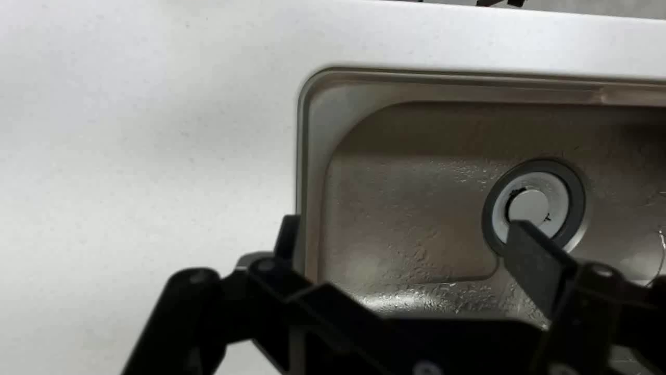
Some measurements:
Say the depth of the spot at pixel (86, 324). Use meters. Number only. 0.40
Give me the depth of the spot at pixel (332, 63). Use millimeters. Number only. 352
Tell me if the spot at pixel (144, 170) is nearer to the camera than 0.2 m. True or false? False.
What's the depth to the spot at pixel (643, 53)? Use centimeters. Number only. 38
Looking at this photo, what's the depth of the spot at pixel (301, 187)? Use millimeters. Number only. 386
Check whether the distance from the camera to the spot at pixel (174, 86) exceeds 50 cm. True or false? False.
